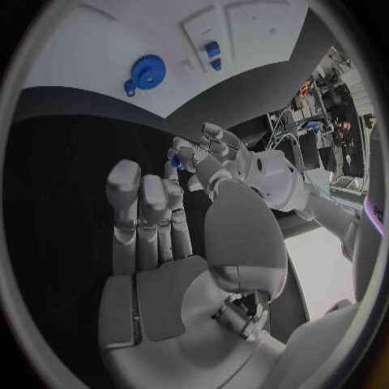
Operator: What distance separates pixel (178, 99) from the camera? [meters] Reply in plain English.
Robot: Pixel (178, 99) is at a depth of 0.248 m.
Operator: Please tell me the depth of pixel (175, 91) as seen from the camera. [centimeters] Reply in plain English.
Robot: From where the picture was taken, pixel (175, 91) is about 21.1 cm away.
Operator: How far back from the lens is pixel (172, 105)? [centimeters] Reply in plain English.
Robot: The z-distance from the camera to pixel (172, 105) is 25.8 cm.
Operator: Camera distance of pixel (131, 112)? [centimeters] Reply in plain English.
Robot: Pixel (131, 112) sits 22.0 cm from the camera.
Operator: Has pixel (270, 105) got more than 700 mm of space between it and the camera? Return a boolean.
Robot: false
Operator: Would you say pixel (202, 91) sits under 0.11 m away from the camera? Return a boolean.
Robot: false
